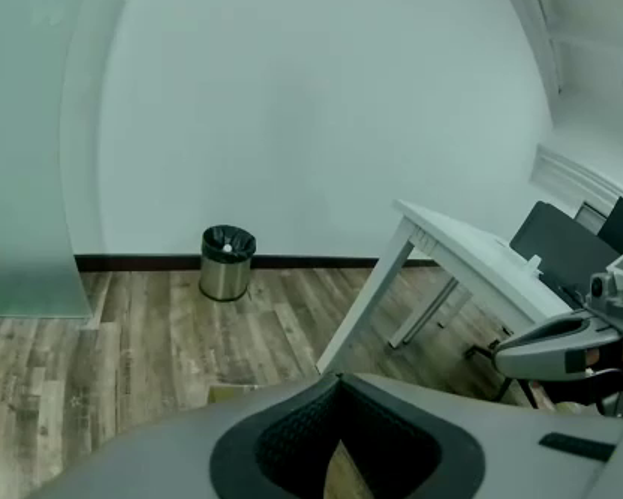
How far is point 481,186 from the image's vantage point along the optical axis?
1939 millimetres

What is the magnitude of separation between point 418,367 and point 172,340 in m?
1.20

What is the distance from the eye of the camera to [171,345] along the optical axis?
0.77 metres

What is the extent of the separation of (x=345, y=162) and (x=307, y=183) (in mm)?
241

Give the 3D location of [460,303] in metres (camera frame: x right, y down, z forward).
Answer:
(1.084, 0.384, 1.413)

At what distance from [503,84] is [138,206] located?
2682 millimetres

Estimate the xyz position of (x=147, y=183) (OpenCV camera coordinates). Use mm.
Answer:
(-689, -283, 840)

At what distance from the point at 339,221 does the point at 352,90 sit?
2.445 ft

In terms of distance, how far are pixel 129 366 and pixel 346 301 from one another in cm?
114.1

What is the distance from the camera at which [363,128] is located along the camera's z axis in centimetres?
111.8

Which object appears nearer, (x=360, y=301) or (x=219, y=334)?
(x=360, y=301)

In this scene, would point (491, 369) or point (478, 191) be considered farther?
point (478, 191)

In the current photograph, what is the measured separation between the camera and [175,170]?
868 mm

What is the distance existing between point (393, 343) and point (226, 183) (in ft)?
3.90

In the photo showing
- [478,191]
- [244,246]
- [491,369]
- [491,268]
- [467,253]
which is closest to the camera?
[491,268]

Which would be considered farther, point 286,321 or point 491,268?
point 286,321

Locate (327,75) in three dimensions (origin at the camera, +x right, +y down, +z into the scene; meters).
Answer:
(0.056, -0.785, 0.891)

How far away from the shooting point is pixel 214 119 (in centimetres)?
82.5

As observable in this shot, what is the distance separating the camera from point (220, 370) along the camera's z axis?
29.81 inches

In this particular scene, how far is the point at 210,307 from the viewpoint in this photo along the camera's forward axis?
995 mm

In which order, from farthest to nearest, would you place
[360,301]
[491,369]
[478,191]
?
1. [478,191]
2. [491,369]
3. [360,301]

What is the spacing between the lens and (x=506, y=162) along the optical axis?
1926mm

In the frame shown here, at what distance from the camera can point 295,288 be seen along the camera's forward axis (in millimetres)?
1315
